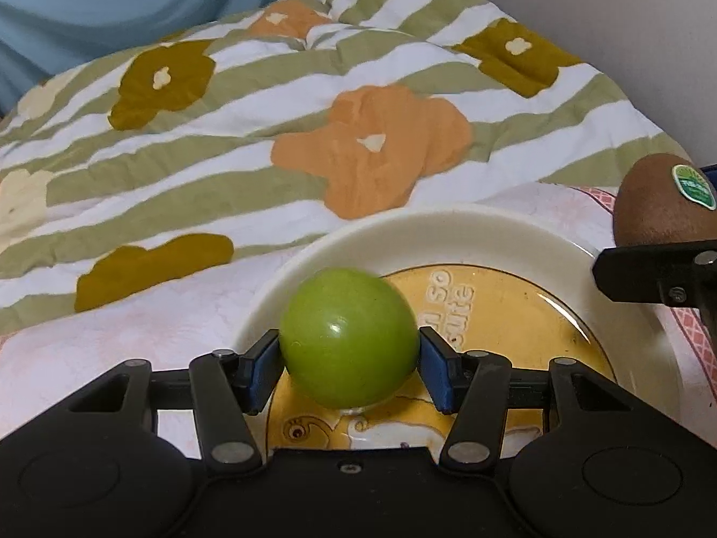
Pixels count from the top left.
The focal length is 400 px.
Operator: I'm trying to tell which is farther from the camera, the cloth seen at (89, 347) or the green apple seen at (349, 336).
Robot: The cloth
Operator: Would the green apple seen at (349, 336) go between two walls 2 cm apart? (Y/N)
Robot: N
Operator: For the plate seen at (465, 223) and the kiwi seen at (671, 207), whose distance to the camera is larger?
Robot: The plate
